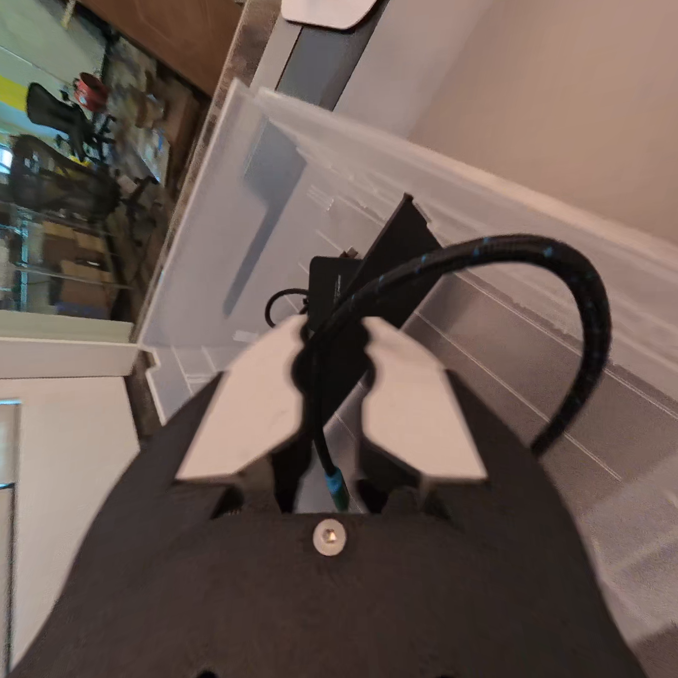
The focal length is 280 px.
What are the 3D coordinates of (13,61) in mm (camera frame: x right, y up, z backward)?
(-4580, 3913, -4008)

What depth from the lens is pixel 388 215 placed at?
0.21 metres

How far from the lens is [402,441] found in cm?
7.1

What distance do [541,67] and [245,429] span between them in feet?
0.79

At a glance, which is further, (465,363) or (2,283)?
(2,283)

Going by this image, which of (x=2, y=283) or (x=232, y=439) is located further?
(x=2, y=283)

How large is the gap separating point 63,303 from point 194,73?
7.620 feet

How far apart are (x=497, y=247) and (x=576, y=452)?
128 millimetres

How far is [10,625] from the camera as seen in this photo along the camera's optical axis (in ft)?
4.79

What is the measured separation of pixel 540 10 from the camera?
16.3cm

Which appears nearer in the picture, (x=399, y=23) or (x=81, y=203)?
(x=399, y=23)

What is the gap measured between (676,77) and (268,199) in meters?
0.23

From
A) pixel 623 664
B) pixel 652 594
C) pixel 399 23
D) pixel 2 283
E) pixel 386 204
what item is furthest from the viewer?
pixel 2 283

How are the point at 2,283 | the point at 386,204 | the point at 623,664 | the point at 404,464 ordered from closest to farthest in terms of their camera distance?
the point at 623,664 < the point at 404,464 < the point at 386,204 < the point at 2,283

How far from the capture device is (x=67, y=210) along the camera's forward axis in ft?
8.03

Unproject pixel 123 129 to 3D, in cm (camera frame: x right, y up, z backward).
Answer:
(-277.8, 270.5, -367.1)

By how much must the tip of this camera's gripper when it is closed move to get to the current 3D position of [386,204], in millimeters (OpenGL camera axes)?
(32, 81, -47)

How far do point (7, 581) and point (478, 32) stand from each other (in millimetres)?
2859

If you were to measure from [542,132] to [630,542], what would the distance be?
0.680 ft

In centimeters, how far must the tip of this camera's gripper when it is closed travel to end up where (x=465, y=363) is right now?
8.7

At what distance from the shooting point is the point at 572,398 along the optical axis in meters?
0.10

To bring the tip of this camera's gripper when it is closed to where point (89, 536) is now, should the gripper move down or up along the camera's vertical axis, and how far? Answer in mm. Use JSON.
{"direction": "down", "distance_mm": 46}

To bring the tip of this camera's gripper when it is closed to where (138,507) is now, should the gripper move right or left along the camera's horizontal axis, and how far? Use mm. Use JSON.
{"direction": "left", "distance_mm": 40}

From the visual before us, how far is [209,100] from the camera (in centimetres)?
210.7

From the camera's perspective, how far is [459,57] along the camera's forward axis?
0.19 metres

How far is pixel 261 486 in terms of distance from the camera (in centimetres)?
6.4

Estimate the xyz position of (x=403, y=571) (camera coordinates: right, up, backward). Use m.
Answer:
(0.010, -0.037, -0.046)
